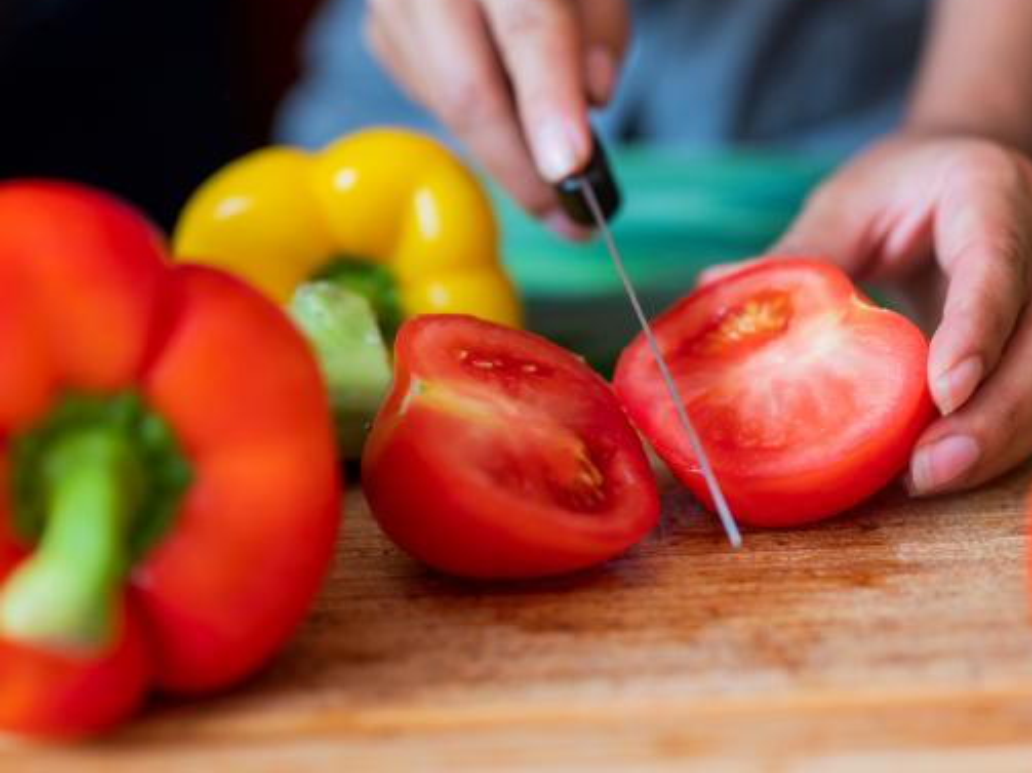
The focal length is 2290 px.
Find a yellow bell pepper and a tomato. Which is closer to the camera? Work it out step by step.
Yellow bell pepper: pixel (355, 228), depth ≈ 60.9 cm
Tomato: pixel (784, 390), depth ≈ 50.5 cm
Compare the depths: 50.5 < 60.9
Answer: tomato
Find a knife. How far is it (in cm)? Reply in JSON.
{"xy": [598, 210], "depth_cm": 56.6}
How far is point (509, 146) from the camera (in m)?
0.61
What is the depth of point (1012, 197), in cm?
55.5
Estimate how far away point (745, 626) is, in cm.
45.3
